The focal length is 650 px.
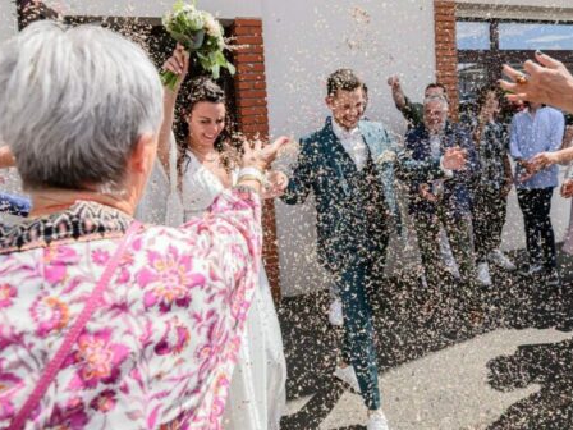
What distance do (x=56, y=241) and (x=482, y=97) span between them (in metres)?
6.43

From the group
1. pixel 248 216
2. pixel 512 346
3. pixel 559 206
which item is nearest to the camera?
pixel 248 216

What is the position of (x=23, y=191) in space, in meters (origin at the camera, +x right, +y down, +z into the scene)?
(-0.48, -0.04, 1.24)

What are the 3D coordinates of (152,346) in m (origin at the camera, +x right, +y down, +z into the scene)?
(-0.23, 0.23, 1.15)

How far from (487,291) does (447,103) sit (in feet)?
6.38

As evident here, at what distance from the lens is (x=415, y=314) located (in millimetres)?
5782

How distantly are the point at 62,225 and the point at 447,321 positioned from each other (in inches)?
187

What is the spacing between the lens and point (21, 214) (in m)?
3.38

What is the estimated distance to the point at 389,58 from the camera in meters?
6.61

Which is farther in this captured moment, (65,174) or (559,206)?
(559,206)

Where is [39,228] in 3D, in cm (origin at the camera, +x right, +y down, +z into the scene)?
(-42, 2, 115)

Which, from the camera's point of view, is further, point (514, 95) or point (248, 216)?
point (514, 95)

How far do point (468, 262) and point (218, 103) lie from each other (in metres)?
3.45

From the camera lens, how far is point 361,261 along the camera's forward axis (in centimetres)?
372

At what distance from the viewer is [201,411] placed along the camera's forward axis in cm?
131

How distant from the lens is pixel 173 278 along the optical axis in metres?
1.17

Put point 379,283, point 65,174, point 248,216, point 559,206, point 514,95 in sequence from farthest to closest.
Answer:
point 559,206
point 379,283
point 514,95
point 248,216
point 65,174

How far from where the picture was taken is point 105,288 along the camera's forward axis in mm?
1116

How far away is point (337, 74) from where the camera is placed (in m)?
4.25

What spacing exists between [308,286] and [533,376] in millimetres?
2744

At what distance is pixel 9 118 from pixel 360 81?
3.30 m

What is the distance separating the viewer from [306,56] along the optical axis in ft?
20.2

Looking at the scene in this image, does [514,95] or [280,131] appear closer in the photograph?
[514,95]
